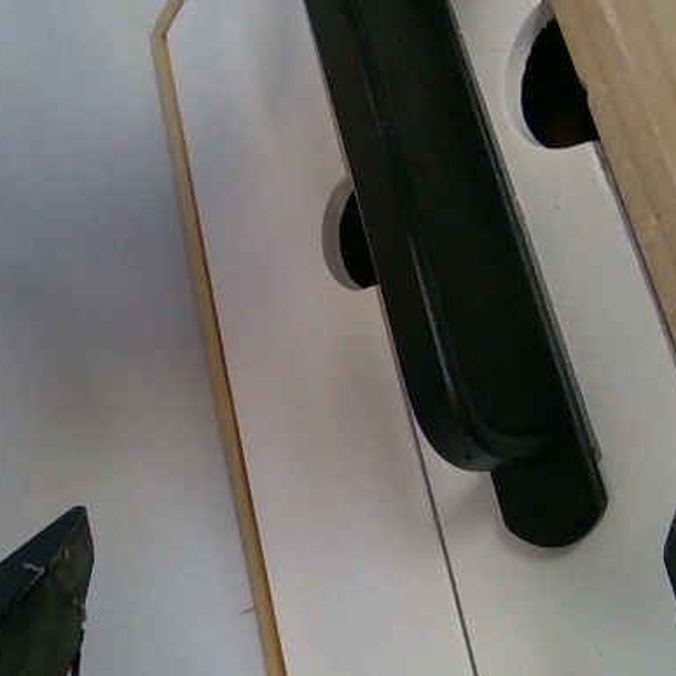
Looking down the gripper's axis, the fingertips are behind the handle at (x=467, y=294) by 3.2 inches.
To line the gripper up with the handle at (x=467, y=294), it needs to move 1.2 inches right.
